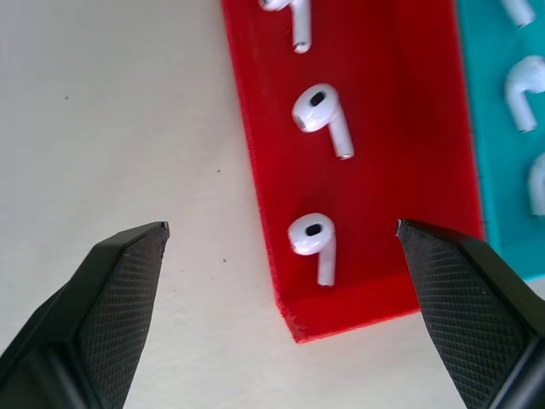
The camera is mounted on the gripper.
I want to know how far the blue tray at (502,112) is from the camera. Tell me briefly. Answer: Maybe 16.4 cm.
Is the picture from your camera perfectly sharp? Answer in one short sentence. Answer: No, it is slightly soft, and the gripper fingers at the edges are blurry.
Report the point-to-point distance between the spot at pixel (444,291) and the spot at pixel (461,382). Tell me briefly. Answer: My estimate is 1.9 cm.
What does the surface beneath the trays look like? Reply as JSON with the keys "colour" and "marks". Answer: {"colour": "off-white", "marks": "a few small dark specks"}
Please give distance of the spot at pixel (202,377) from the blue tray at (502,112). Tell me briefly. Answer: I get 19.7 cm.
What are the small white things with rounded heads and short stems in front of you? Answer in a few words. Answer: Wireless earbuds
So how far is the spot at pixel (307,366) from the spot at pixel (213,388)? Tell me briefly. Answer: Somewhere around 4.7 cm.
